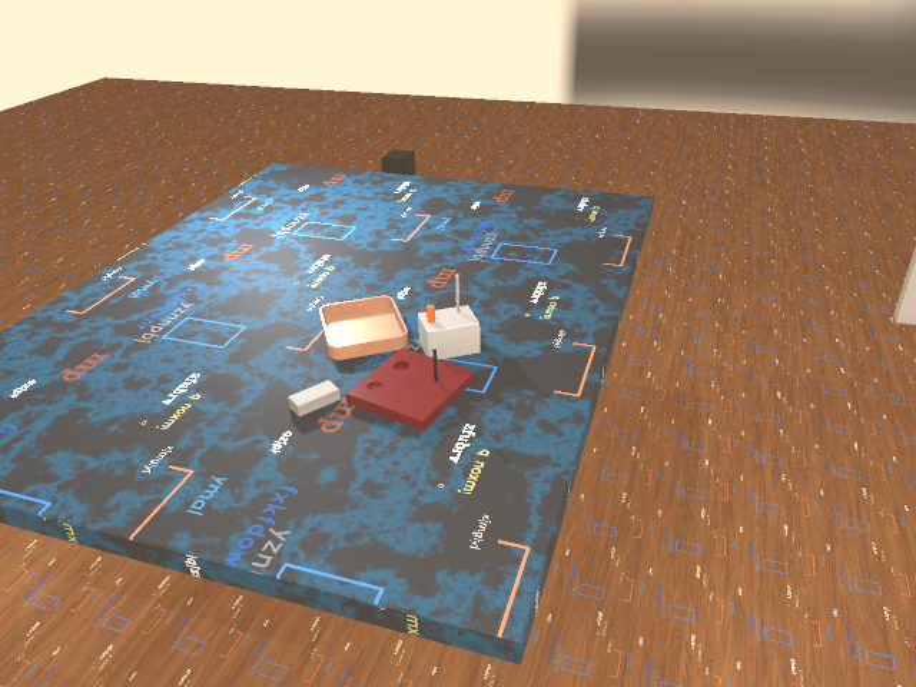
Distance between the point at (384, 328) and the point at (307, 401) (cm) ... 18.2
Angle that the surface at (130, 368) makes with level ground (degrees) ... 0
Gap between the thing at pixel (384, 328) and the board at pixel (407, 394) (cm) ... 1.6
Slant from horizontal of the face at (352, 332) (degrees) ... 0
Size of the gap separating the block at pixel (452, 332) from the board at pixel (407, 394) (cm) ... 0.6
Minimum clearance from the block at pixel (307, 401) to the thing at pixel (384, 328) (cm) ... 6.2
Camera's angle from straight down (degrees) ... 58
